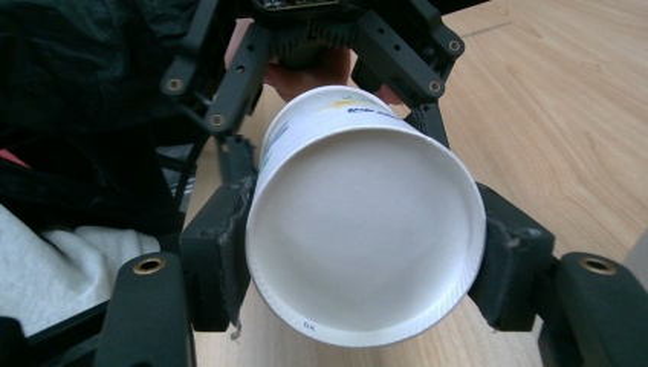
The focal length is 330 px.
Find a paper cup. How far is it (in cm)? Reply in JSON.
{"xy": [367, 217], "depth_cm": 7.6}
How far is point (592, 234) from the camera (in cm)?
20.6
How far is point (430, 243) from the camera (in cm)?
7.8
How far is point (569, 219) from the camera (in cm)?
21.6
